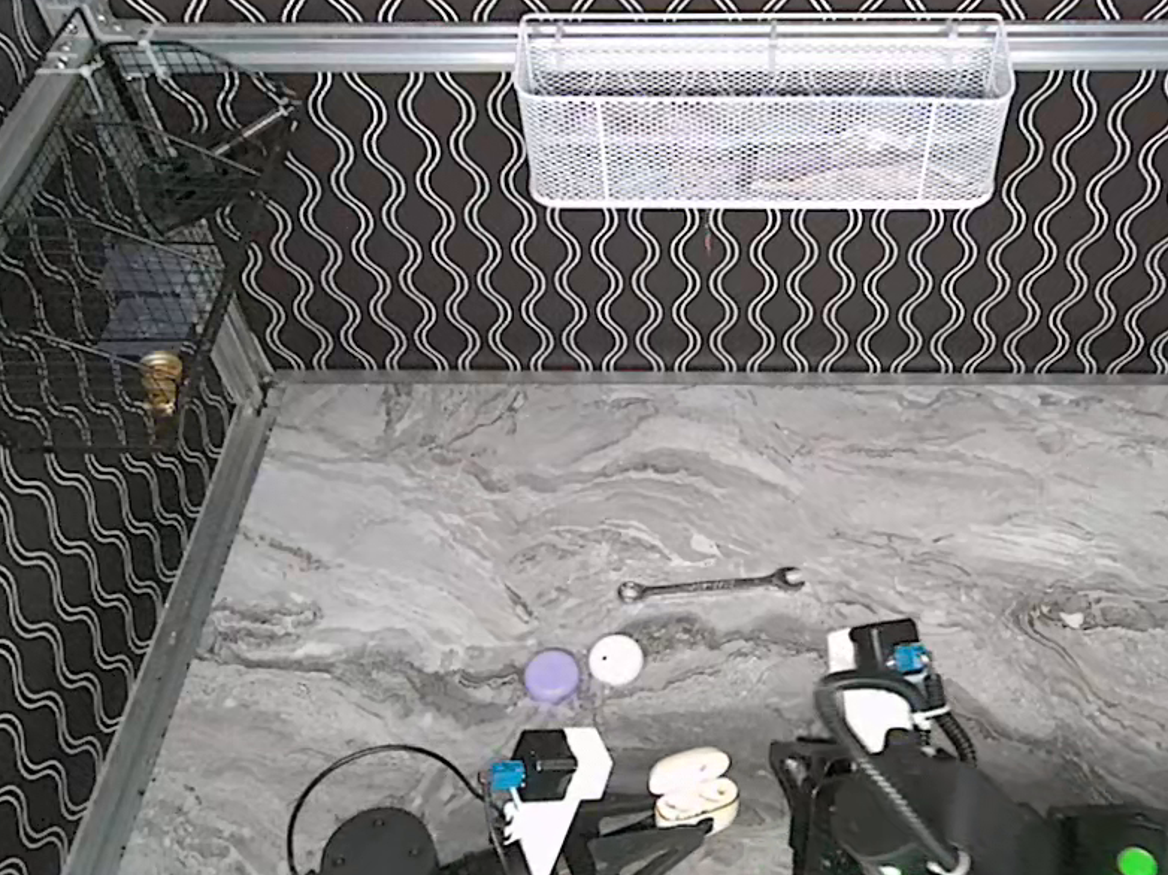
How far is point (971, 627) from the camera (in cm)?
103.8
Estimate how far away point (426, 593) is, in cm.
105.9
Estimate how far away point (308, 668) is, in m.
1.010
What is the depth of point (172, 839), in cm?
90.6
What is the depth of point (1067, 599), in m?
1.057
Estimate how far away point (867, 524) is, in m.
1.109
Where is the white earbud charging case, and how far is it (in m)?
(607, 650), 1.004 m
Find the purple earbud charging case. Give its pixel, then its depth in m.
(553, 675), 0.982 m
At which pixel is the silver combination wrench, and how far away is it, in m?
(784, 577), 1.061 m
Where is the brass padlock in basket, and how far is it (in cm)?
(160, 369), 83.2 cm
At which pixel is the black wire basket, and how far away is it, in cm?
(88, 306), 94.9 cm
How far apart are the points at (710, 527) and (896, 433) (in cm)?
23.3
